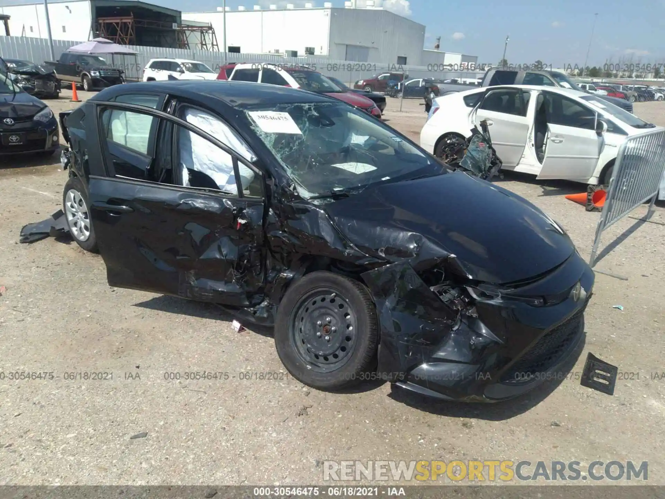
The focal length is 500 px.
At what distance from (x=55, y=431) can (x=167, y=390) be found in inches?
24.8

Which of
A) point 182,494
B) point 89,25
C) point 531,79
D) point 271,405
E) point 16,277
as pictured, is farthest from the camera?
point 89,25

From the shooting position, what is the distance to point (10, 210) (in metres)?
6.50

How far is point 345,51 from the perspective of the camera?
183 ft

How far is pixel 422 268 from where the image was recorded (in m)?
2.75

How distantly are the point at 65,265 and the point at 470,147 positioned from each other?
5.66 meters

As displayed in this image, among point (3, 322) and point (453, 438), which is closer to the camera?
point (453, 438)

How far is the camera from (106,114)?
4055 millimetres

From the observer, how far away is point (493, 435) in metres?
2.84

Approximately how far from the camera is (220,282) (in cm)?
352

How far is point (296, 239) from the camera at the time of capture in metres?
3.10

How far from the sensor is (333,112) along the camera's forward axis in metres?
4.12

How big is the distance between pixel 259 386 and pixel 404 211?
1434 millimetres

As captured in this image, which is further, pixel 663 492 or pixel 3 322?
pixel 3 322

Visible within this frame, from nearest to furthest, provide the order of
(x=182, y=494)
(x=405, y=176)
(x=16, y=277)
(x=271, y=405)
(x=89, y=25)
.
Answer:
(x=182, y=494), (x=271, y=405), (x=405, y=176), (x=16, y=277), (x=89, y=25)

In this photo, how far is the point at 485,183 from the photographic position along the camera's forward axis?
4.02 meters

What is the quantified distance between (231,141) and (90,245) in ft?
8.31

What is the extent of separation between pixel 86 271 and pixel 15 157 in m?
5.96

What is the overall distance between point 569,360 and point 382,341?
1619mm

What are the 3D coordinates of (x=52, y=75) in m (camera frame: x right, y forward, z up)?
(-10.27, 18.47, 6.39)

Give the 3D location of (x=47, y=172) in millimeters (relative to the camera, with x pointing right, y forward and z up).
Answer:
(-4777, 8461, 1288)

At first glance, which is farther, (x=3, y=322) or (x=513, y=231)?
(x=3, y=322)

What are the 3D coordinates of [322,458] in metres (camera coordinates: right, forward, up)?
(-0.05, 2.64, -1.09)
